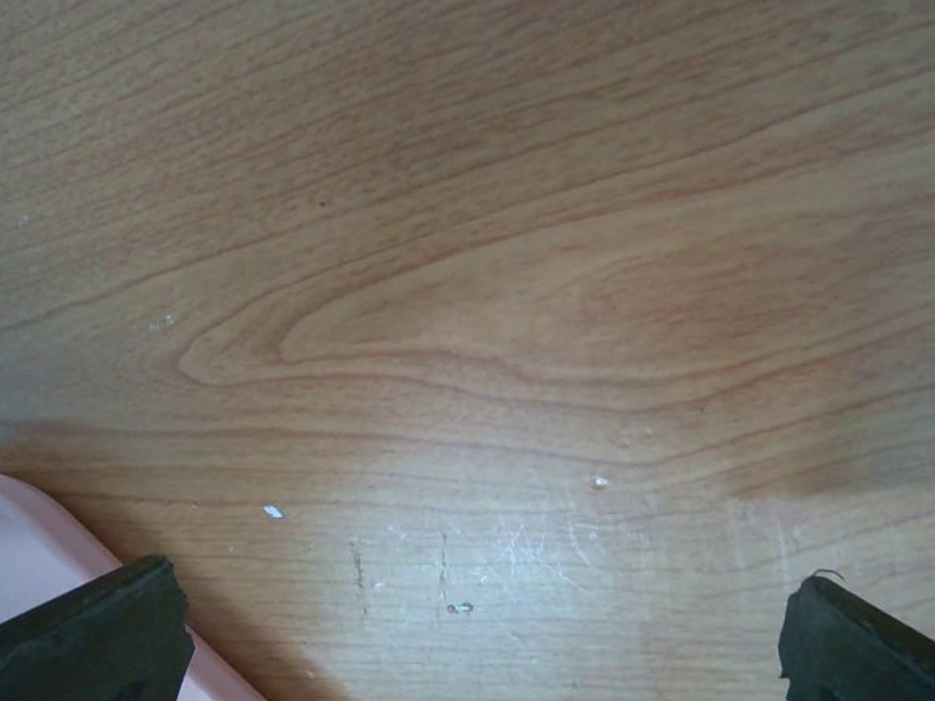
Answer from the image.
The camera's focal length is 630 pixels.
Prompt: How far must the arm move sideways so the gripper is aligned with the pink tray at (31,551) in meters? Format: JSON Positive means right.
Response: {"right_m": -0.117}

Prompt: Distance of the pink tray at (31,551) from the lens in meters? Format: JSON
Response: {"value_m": 0.158}

